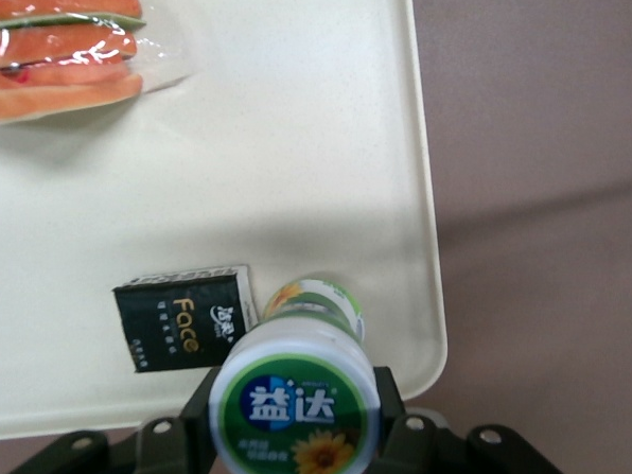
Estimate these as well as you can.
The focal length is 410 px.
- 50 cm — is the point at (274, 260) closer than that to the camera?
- Yes
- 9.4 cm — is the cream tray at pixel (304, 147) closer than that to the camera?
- No
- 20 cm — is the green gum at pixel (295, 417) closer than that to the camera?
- Yes
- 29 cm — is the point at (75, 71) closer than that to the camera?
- Yes
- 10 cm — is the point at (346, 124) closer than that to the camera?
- No
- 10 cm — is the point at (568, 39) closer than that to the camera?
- No
